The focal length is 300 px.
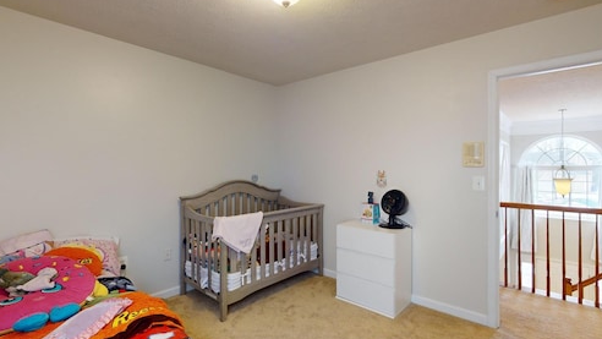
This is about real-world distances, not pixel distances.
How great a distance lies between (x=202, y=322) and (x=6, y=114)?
2058 mm

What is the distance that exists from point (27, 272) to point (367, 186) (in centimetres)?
267

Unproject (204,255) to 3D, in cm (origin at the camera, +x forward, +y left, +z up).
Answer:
(261, 85, -75)

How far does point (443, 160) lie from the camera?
2.61 m

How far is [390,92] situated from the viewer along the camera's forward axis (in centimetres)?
290

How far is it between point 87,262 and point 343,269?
203cm

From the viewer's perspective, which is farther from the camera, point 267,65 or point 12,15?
point 267,65

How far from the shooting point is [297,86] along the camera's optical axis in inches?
145

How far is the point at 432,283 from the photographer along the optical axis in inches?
105

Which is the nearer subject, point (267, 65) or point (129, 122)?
point (129, 122)

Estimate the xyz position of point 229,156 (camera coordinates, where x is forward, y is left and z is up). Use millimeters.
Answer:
(3361, 818, 156)

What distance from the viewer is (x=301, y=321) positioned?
95.0 inches

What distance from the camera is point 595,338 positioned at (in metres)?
2.20

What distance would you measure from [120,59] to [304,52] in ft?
5.24

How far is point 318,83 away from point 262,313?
2479mm

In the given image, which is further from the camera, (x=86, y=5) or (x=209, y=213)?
(x=209, y=213)

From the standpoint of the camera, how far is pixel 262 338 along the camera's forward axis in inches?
85.5

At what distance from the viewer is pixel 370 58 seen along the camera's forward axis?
9.50 feet

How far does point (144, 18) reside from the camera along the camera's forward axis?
2.08m

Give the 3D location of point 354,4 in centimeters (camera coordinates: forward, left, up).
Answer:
(192, -34, 107)

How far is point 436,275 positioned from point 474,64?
182 centimetres
